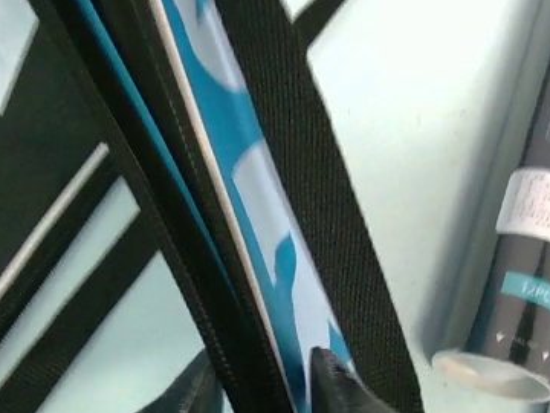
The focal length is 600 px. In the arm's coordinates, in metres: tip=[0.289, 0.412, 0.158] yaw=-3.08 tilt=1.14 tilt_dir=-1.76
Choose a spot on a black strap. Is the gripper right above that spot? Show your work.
Black strap: pixel (42, 367)
Spot straight below the gripper: (266, 362)
Offset right in the picture ≈ -0.037 m
Offset up in the picture ≈ 0.006 m
Picture right, in the arm's axes = (cos(yaw), sin(yaw)) = (cos(-3.08), sin(-3.08)) = (-0.998, -0.062)
Picture up, in the arm's axes = (-sin(yaw), cos(yaw)) = (0.062, -0.998)
Move = offset right × picture right + offset up × picture up = -0.037 × (-0.998, -0.062) + 0.006 × (0.062, -0.998) = (0.037, -0.004) m
New position = tip + move = (0.289, 0.412) + (0.037, -0.004) = (0.326, 0.408) m
Distance to move = √(0.037² + (-0.004)²) = 0.037 m
Lined up (within 0.02 m)? 0.037 ≥ 0.02, so no
